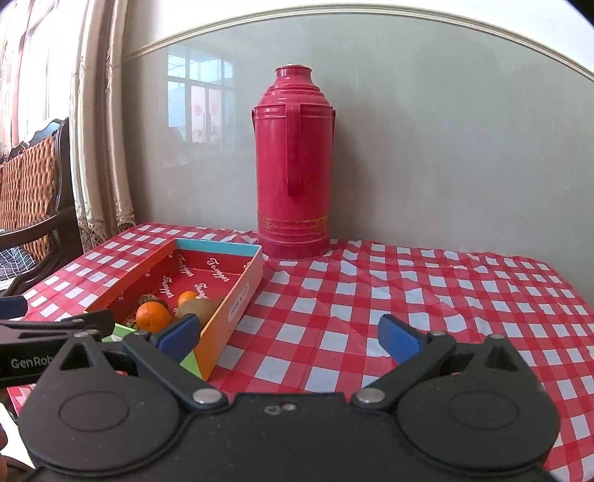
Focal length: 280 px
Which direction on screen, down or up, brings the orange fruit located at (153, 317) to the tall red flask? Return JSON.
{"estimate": "up"}
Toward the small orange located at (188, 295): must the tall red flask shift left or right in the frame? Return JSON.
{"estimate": "left"}
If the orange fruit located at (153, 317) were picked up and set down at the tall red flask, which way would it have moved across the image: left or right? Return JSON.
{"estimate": "right"}
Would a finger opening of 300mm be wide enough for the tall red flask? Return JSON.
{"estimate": true}
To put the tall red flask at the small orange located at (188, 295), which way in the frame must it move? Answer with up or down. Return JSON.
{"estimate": "down"}
